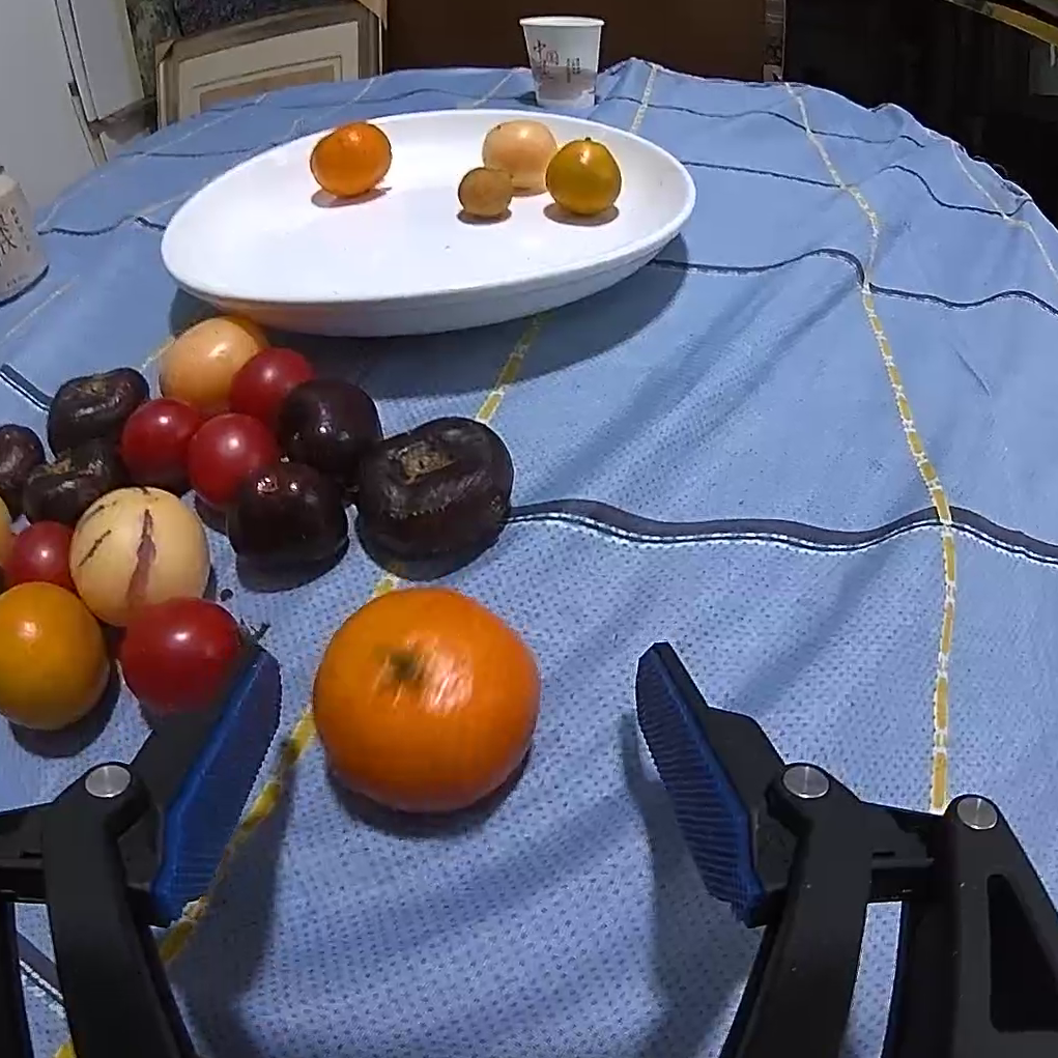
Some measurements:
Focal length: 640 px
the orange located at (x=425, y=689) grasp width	43 millimetres
